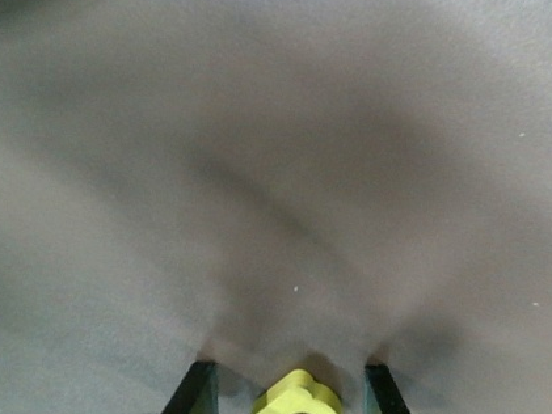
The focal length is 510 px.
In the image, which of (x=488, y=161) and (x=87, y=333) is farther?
(x=87, y=333)

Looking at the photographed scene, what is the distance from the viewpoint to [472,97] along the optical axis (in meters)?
0.11

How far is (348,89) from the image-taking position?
117mm

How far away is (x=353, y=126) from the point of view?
0.12 m

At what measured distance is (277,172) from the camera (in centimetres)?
12.7

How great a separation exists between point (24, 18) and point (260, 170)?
6.3cm

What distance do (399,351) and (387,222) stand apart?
42mm

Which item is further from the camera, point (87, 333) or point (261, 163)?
point (87, 333)

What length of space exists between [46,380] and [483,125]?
149 millimetres

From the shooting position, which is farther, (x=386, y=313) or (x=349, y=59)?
(x=386, y=313)

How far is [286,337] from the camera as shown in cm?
14.8

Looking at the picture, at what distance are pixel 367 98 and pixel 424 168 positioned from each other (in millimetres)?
22

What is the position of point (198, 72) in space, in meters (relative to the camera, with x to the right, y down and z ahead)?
(-0.018, -0.031, 0.119)

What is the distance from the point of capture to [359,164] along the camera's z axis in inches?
4.88

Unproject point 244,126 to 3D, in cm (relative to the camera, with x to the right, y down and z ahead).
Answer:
(-0.7, -1.9, 12.3)

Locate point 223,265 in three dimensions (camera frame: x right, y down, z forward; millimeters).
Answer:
(-14, 16, 140)

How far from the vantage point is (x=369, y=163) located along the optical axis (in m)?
0.12

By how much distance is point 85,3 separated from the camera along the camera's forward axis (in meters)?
0.12

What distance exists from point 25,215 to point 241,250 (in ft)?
0.19

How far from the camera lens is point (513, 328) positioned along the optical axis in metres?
0.14

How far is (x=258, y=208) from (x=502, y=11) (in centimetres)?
7.4
